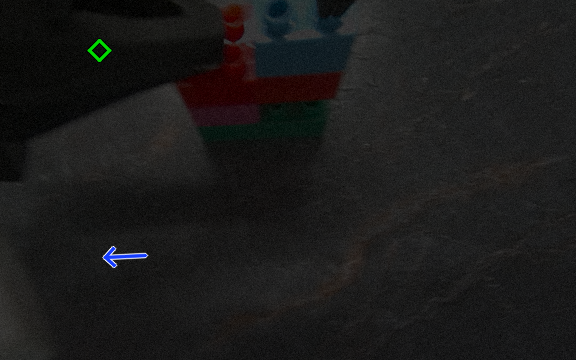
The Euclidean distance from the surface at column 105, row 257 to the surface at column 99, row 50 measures 0.12 metres.
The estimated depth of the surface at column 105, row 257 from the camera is 0.17 metres.
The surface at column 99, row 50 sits 0.09 metres from the camera.
